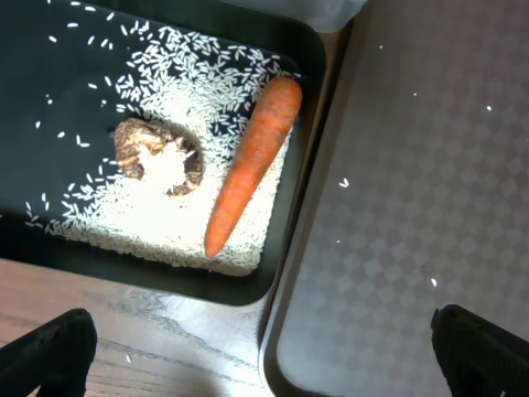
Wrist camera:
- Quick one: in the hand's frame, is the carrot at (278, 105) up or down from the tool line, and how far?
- up: 2.5 cm
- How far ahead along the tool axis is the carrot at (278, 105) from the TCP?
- 16.4 cm
